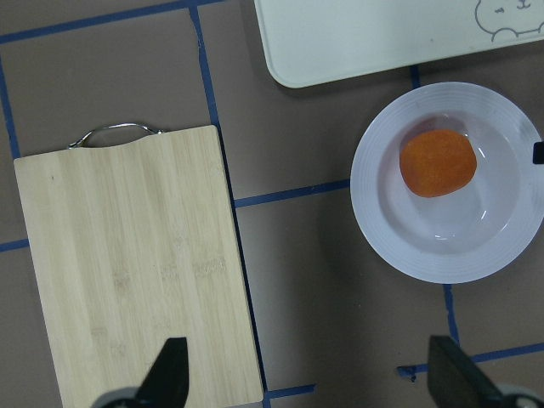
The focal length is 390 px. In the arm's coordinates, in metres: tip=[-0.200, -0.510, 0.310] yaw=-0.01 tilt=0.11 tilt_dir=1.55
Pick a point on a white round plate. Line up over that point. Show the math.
White round plate: at (457, 237)
Where the gripper would land: (286, 251)
Error right in the image ≈ 0.201 m
Error up in the image ≈ 0.014 m
Image right, in the arm's axes = (cos(yaw), sin(yaw)) = (cos(-0.01), sin(-0.01)) = (1.000, -0.010)
Image up, in the arm's axes = (-sin(yaw), cos(yaw)) = (0.010, 1.000)
Move = error right * image right + error up * image up = 0.201 * (1.000, -0.010) + 0.014 * (0.010, 1.000) = (0.201, 0.012) m
Target = tip + move = (-0.200, -0.510) + (0.201, 0.012) = (0.001, -0.498) m
Distance to move = sqrt(0.201^2 + 0.012^2) = 0.201 m
Lined up before the move (within 0.02 m)? 0.201 >= 0.02, so no
